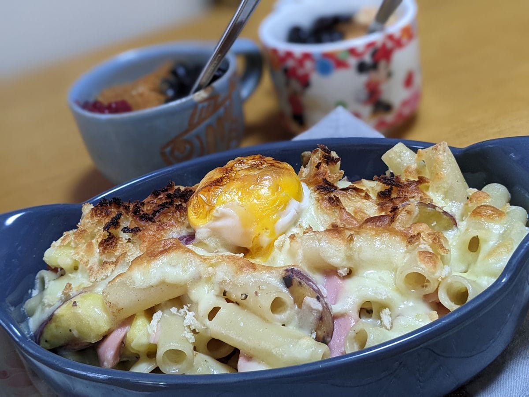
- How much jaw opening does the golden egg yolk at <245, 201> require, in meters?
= 0.043
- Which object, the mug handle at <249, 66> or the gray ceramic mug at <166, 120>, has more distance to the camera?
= mug handle
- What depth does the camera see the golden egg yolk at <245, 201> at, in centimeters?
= 34.9
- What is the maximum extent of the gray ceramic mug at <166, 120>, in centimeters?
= 10.8
